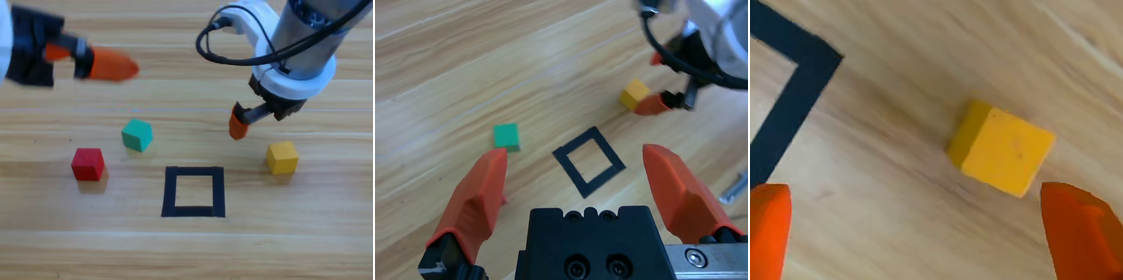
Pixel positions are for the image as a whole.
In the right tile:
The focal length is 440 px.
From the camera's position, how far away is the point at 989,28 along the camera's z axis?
10.36 inches

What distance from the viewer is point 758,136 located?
255mm

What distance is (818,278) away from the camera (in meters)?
0.280

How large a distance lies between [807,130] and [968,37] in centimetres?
11.0

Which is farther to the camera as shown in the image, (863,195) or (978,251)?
(978,251)

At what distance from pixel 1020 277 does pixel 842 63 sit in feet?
0.610

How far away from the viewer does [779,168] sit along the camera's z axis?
0.854ft

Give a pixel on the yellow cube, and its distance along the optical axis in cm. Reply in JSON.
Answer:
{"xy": [1002, 146], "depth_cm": 23.8}

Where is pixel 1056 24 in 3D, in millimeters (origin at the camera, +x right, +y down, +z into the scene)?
(70, -68, 269)

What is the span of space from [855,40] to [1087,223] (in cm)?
17.8

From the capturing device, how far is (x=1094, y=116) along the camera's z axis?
11.23 inches

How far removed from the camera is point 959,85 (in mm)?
267

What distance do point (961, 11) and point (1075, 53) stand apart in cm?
7.5

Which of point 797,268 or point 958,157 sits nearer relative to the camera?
point 958,157

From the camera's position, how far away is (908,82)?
0.262 meters

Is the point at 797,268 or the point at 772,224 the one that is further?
the point at 797,268

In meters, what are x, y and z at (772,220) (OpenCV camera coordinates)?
(-0.046, 0.022, 0.118)

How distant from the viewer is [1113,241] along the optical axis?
0.111 m
